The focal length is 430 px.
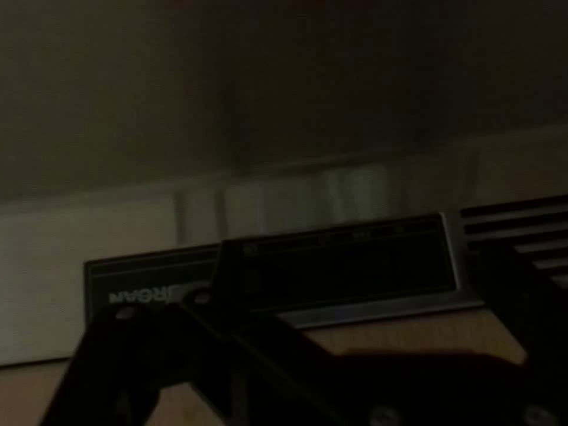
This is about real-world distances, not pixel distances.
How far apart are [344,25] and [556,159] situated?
0.106m

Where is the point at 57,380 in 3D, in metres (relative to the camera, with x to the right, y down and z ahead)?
(-0.089, 0.066, 0.170)

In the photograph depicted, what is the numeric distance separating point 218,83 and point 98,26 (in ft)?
0.124

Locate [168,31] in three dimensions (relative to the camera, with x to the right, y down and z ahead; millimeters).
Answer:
(-33, -52, 125)

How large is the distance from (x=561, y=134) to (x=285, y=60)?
0.387ft

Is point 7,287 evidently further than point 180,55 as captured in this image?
Yes

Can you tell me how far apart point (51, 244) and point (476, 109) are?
17.7 cm

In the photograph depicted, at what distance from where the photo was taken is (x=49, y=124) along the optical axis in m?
0.148

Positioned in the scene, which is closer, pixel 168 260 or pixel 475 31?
pixel 475 31

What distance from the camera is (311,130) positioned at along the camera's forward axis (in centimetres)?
16.3

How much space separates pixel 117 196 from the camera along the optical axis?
0.179 metres

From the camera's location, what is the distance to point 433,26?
13.4cm

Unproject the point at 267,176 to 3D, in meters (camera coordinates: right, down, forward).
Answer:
(-0.007, -0.015, 0.177)

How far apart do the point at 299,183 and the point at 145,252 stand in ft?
0.224

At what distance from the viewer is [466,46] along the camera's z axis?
0.141 meters

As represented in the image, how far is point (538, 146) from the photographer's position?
17.5 centimetres

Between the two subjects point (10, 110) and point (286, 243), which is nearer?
point (10, 110)

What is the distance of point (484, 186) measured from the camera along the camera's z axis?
172 mm

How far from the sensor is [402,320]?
16.5 cm

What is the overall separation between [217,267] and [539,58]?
0.420ft

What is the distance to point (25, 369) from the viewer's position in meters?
0.172
